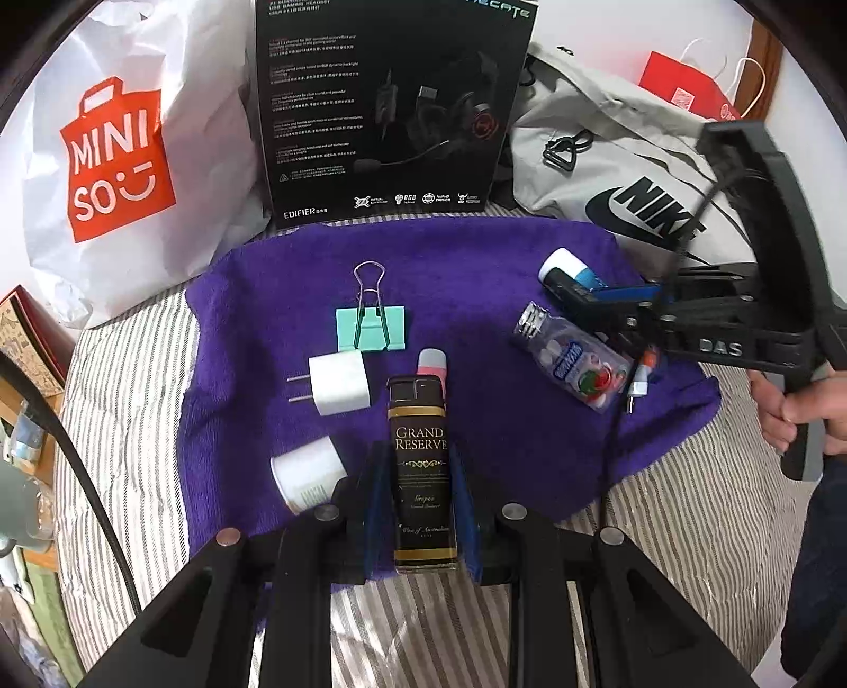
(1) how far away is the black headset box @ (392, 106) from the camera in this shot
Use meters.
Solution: approx. 0.187 m
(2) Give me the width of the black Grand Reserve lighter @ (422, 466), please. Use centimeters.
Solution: approx. 2.0 cm
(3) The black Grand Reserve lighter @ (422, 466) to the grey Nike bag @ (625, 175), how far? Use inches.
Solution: approx. 11.8 in
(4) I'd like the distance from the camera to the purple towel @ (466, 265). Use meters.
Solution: approx. 0.241 m
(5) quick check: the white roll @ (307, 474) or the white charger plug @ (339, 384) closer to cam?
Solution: the white roll
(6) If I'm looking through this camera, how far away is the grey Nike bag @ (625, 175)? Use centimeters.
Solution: approx. 21.4 cm
